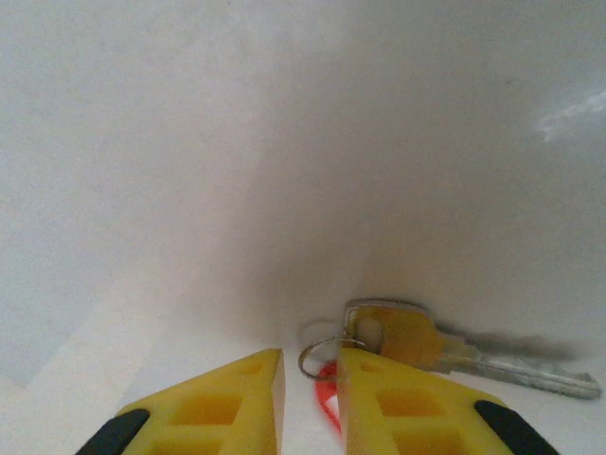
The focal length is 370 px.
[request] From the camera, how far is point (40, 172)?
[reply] 7.9 centimeters
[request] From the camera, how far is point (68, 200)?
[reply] 8.2 centimeters
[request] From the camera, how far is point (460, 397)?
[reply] 6.5 centimeters
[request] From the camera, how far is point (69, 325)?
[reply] 11.6 centimeters
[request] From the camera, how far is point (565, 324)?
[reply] 7.4 centimeters
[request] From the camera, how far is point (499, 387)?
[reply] 9.0 centimeters
